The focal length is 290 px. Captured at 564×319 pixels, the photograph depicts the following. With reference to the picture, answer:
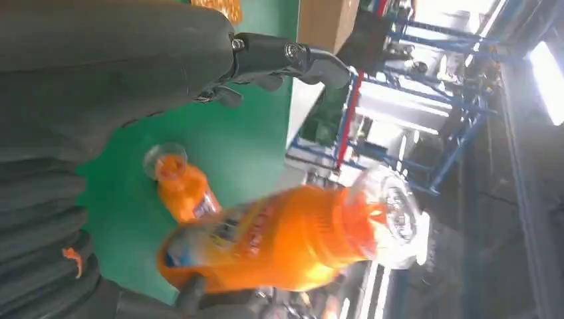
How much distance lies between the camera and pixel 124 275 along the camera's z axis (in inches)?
19.19

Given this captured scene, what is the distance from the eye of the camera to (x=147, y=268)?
55.0cm
